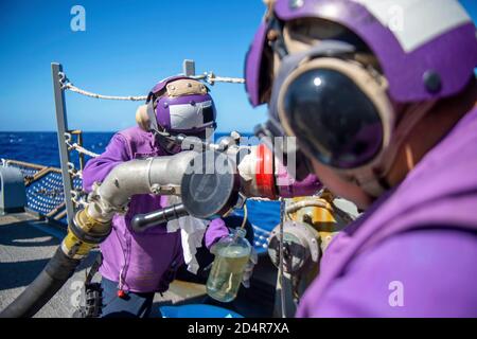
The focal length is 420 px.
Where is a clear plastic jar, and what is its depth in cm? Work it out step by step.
Position in the image: (228, 266)
Edge pixels: (218, 300), (240, 229)
Size in the image = sqrt((240 - 218)**2 + (300 - 229)**2) = 74 px
True size ~ 24.2 cm
Depth = focal length * true size / size in the image = 420 * 24.2 / 74 = 137.4 cm
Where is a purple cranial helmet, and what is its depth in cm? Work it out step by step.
Position in the image: (182, 106)
Edge pixels: (151, 91), (215, 123)
Size in the image = sqrt((215 - 151)**2 + (123 - 91)**2) = 72 px
True size ~ 25.3 cm
Depth = focal length * true size / size in the image = 420 * 25.3 / 72 = 147.6 cm
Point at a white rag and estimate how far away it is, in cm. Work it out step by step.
Position in the image: (189, 235)
Edge pixels: (178, 197), (196, 273)
Size in the image = sqrt((196 - 178)**2 + (273 - 197)**2) = 78 px
True size ~ 30.3 cm
Depth = focal length * true size / size in the image = 420 * 30.3 / 78 = 163.2 cm
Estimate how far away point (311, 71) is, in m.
0.70
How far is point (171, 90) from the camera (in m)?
1.46
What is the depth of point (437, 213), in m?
0.60
